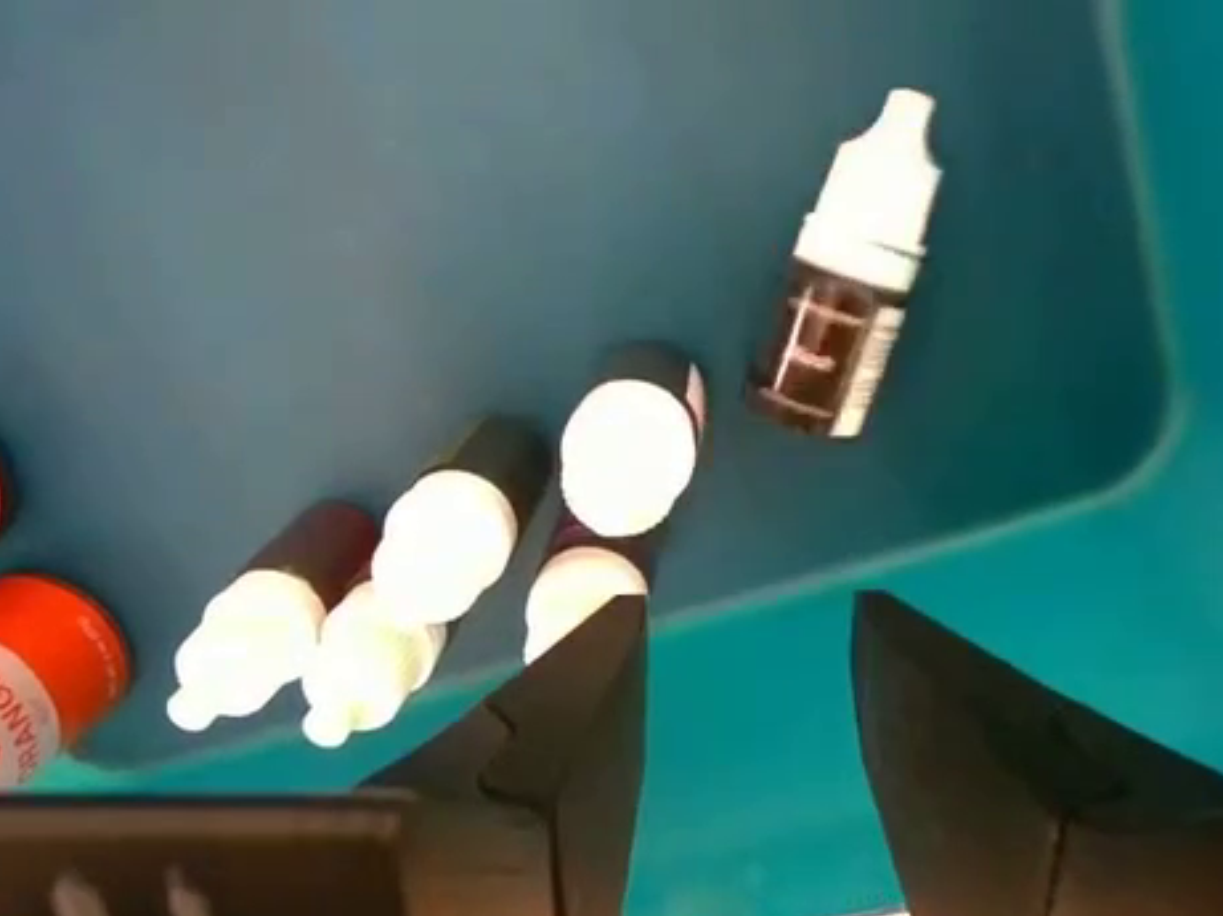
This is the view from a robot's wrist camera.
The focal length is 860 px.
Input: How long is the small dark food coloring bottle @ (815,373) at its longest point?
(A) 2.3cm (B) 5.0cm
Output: (B)
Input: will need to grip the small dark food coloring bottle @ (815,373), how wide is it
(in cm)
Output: 1.7cm
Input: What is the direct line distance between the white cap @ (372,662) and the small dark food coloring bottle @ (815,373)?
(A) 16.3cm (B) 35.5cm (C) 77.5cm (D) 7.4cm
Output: (D)
